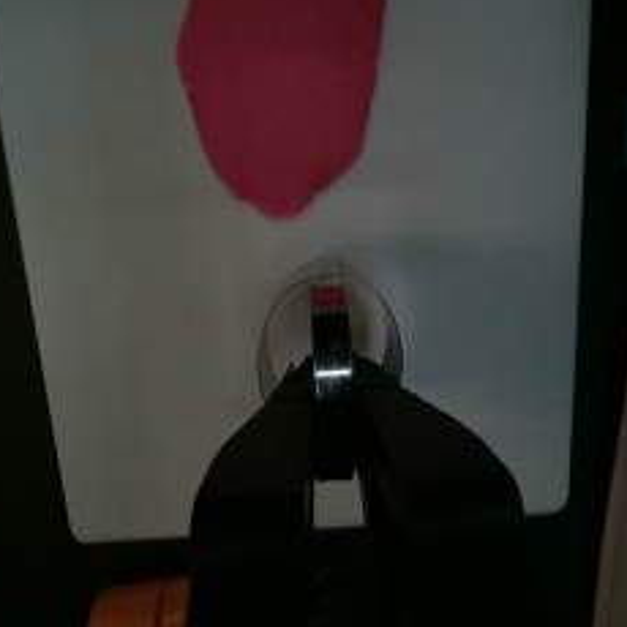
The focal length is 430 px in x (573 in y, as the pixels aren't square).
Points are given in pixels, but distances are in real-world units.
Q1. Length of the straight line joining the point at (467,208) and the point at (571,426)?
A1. 97 mm

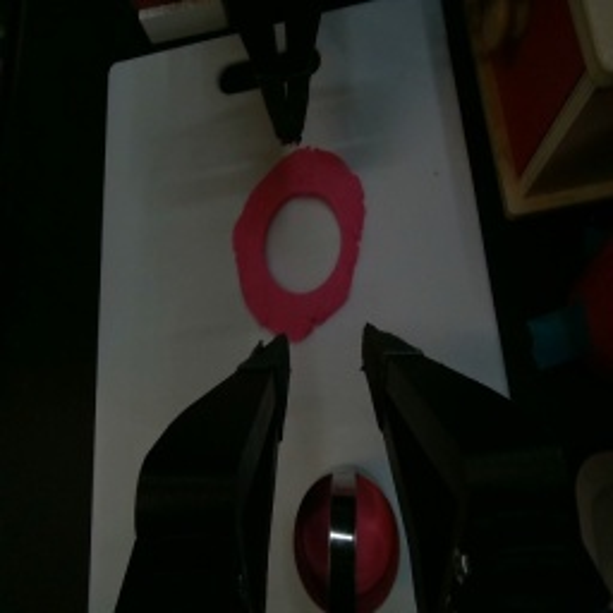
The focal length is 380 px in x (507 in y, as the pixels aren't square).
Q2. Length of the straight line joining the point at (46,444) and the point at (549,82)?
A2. 349 mm

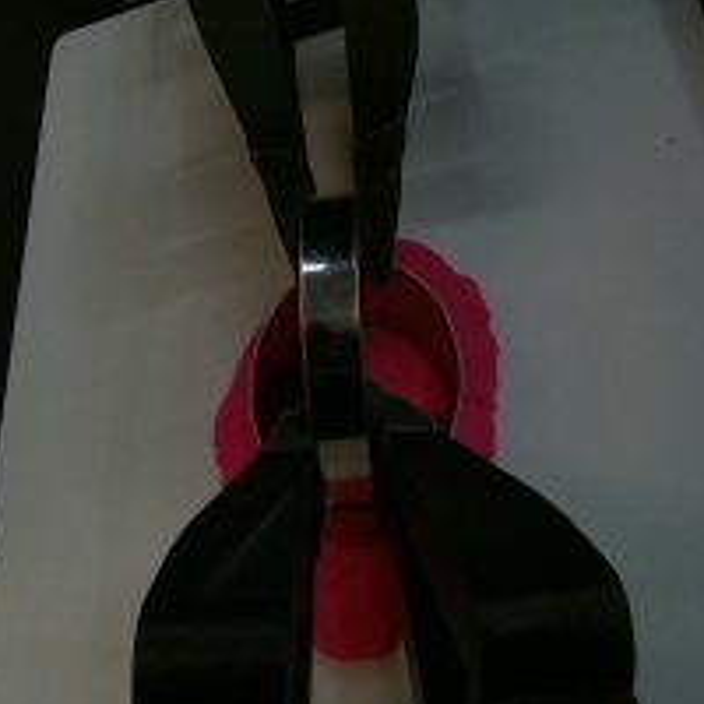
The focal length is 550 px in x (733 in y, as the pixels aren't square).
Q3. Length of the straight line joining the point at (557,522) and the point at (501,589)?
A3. 19 mm

